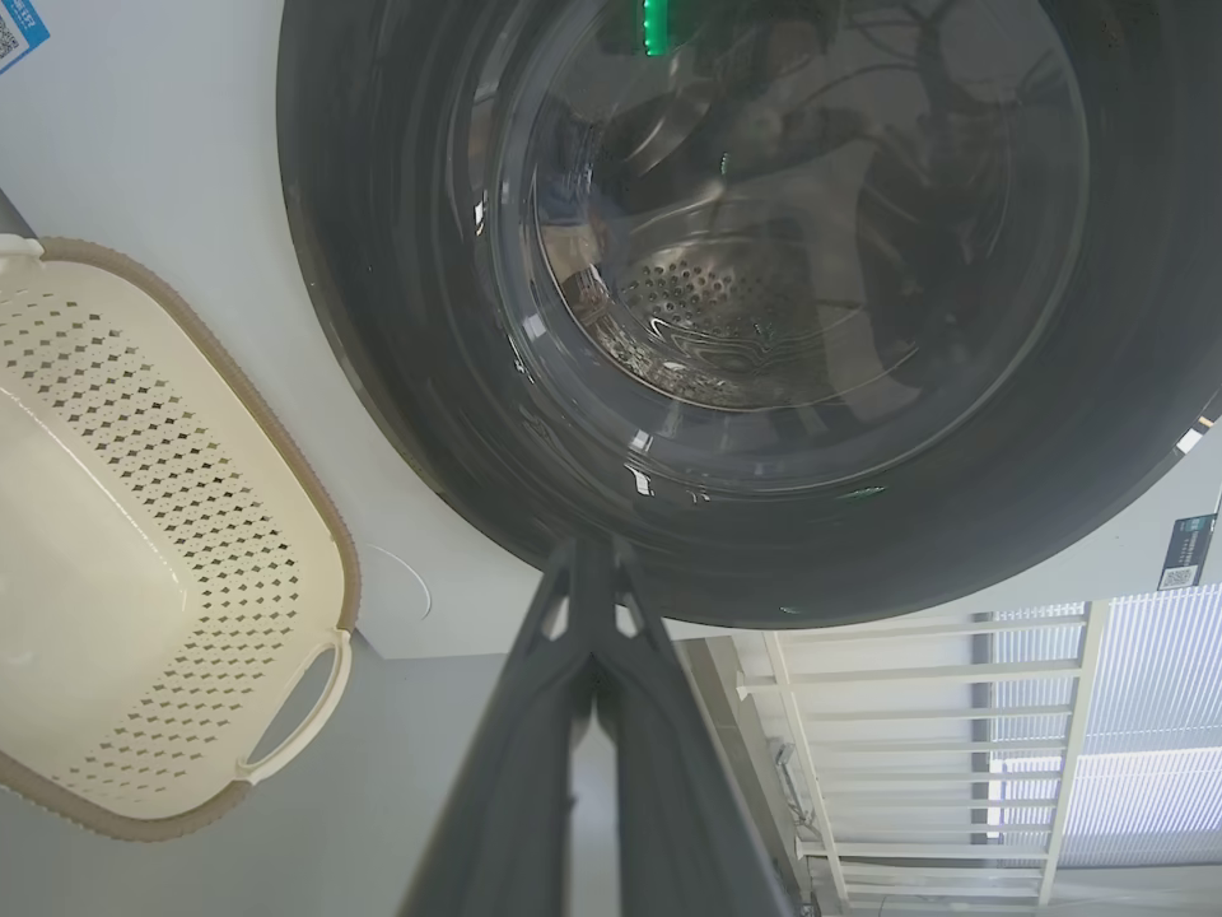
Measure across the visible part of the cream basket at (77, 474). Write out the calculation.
True size ≈ 28.4 cm
Endpoints: (77, 241), (77, 820)
Apparent size = 820 - 241 = 579 px
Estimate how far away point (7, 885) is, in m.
0.324
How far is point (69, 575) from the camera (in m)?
0.396
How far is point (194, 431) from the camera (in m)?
0.401
